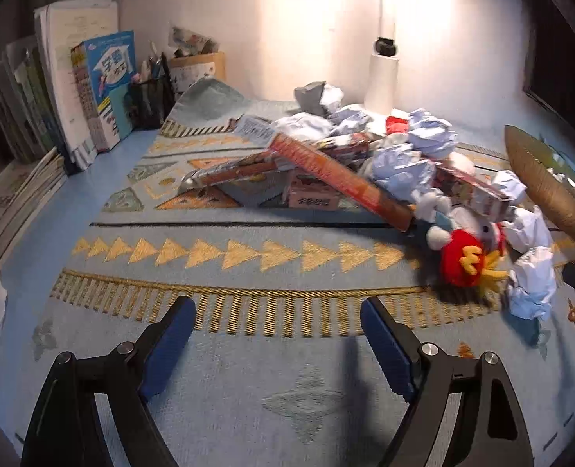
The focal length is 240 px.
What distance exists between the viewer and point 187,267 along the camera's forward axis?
159 millimetres

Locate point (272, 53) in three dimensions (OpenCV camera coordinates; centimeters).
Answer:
(-2.3, -32.3, 34.2)

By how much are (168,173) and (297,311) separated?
0.21 metres

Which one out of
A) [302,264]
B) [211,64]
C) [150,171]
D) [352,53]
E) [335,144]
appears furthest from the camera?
[352,53]

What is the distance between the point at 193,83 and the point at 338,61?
0.844 feet

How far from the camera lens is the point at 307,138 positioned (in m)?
0.21

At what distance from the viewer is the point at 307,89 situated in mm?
316

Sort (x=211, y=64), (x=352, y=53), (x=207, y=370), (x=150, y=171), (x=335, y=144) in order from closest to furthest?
(x=207, y=370), (x=335, y=144), (x=150, y=171), (x=211, y=64), (x=352, y=53)

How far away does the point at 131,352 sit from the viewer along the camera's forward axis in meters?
0.06

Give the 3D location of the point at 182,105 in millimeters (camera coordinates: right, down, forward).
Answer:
(-162, -202, 312)

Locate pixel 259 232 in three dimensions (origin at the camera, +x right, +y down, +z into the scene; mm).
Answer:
(-21, -1, 182)

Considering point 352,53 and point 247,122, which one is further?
point 352,53

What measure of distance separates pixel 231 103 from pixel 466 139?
1.472 feet

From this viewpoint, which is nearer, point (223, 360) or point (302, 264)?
point (223, 360)

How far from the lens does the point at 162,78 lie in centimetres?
30.3

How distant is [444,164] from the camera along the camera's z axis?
0.589 feet

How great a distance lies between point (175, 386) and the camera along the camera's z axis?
102mm

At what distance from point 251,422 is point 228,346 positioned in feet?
0.15

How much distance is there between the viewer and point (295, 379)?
11.0 cm

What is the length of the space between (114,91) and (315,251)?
0.43 meters

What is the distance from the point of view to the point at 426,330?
0.408ft

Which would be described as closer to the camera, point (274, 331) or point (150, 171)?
point (274, 331)

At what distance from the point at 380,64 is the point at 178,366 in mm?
424
